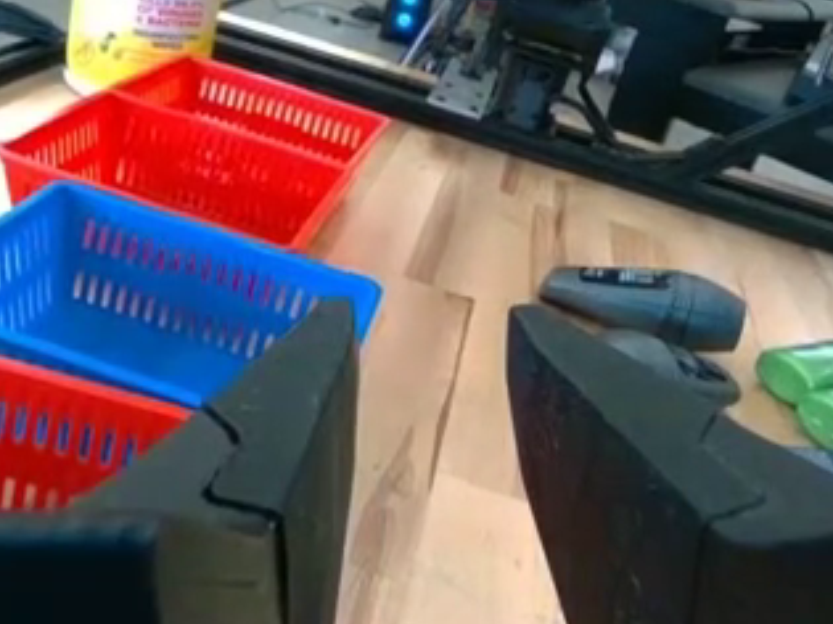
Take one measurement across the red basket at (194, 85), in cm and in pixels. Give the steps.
Physical size ≈ 15.0 cm
Edge pixels: (148, 71), (372, 142)
Apparent size = √((372 - 148)² + (142 - 71)²) = 235 px
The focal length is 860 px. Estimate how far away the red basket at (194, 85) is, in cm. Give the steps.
Distance = focal length × physical size / apparent size = 860 × 15.0 / 235 = 54.9 cm
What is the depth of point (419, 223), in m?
0.567
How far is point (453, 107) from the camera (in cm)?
77.7
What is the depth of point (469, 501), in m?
0.343
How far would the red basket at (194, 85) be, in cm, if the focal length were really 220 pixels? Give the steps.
Distance = focal length × physical size / apparent size = 220 × 15.0 / 235 = 14.0 cm
